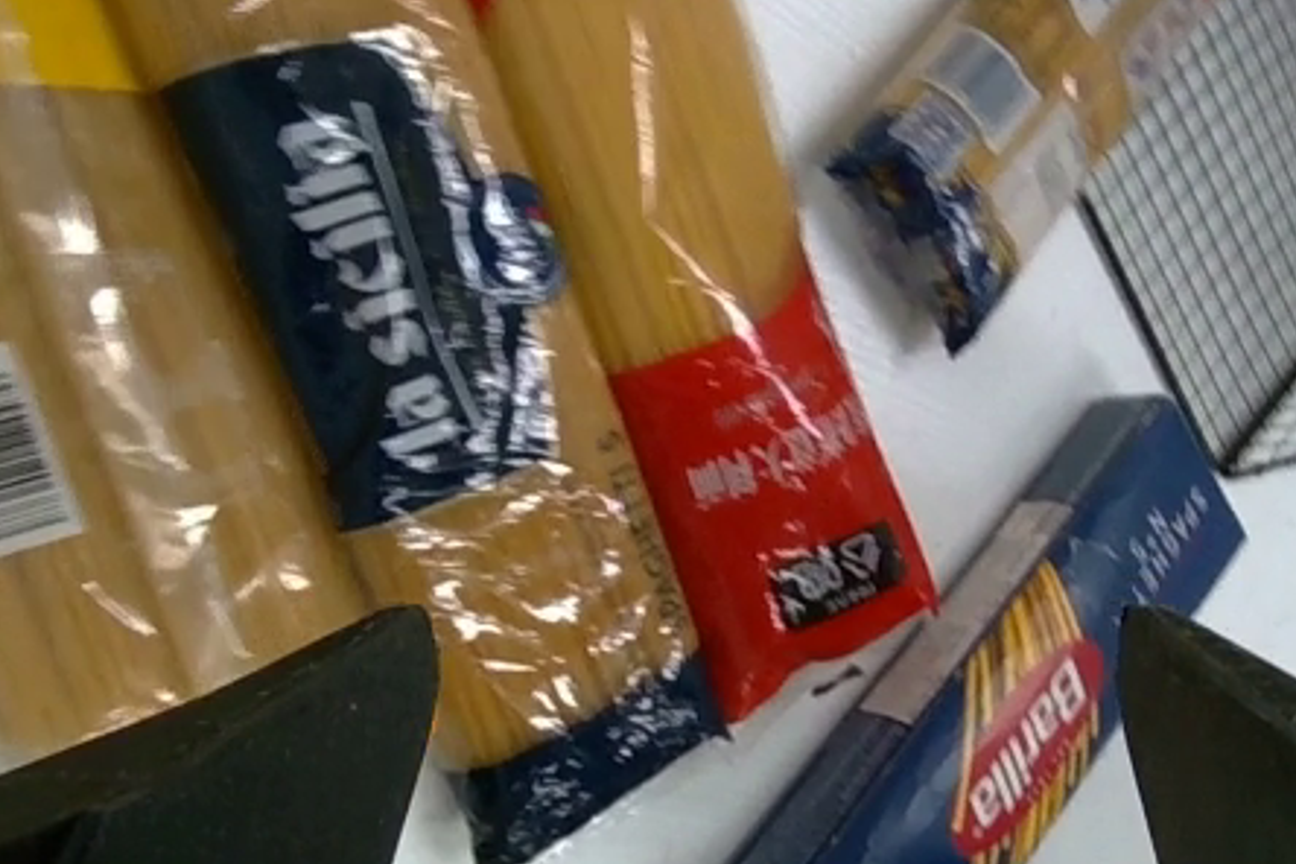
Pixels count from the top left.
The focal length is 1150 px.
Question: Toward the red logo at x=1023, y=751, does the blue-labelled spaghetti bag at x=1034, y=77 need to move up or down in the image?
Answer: Down

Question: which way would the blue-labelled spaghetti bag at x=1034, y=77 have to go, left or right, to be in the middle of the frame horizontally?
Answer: Left

